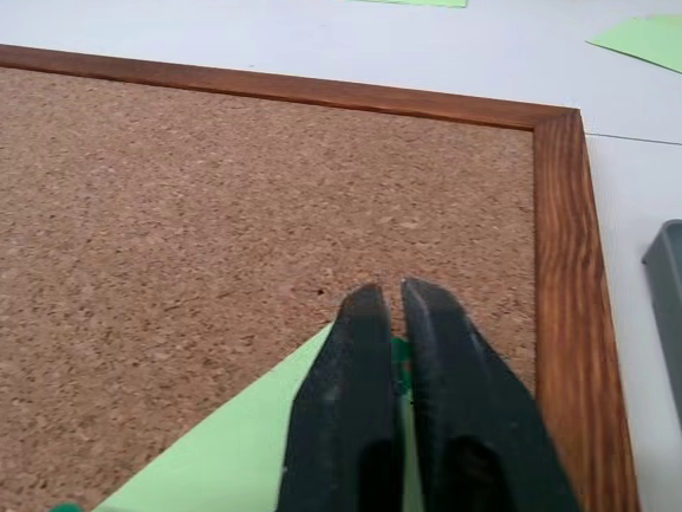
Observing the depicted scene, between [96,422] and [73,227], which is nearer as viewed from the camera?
[96,422]

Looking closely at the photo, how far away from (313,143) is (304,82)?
0.143 feet

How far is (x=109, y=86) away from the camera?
0.200 meters

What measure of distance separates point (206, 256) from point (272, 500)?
0.225 ft

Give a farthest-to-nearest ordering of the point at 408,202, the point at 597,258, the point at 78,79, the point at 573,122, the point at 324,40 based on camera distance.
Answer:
the point at 324,40 → the point at 78,79 → the point at 573,122 → the point at 408,202 → the point at 597,258

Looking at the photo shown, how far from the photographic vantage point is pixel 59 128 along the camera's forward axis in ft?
0.582

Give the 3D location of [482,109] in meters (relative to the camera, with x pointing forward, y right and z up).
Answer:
(0.178, 0.056, 0.058)

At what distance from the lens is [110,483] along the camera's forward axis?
3.55 inches

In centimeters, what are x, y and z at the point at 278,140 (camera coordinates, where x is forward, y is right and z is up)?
(17.0, -2.3, 4.3)

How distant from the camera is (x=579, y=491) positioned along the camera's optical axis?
0.083 m

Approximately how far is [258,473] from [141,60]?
0.639 feet

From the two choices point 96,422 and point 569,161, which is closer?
point 96,422

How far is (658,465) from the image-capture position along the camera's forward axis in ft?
0.305

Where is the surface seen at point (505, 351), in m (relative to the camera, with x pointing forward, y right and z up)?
(0.108, 0.039, -0.023)

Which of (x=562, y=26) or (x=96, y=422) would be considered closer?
(x=96, y=422)

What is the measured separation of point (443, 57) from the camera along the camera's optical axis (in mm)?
230

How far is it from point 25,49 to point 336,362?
0.794 ft

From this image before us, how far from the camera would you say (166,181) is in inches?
6.08

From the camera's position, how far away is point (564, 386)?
0.098m

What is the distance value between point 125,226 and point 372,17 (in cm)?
20.4

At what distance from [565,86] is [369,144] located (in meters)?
0.113

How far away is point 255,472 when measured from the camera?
0.090 m

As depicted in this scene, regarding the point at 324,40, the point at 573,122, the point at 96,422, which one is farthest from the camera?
the point at 324,40
